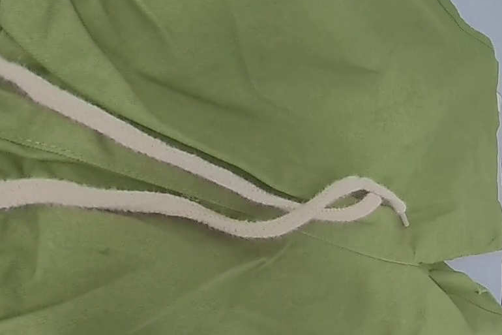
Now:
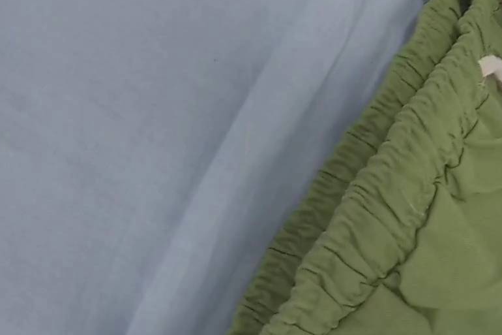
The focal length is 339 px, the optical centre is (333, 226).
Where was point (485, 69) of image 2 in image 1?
out of view
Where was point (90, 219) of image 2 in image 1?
out of view
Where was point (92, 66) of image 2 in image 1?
out of view
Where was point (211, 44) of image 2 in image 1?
out of view
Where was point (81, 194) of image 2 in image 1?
out of view
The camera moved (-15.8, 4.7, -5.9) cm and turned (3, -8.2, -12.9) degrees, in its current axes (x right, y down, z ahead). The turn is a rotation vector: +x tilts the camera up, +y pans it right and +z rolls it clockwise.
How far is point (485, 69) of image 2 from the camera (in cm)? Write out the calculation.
Match in image 1: out of view, so can't triangulate
Depth by eye ≈ 12.5 cm
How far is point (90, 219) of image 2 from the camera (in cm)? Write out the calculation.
Match in image 1: out of view, so can't triangulate
Depth by eye ≈ 7.3 cm
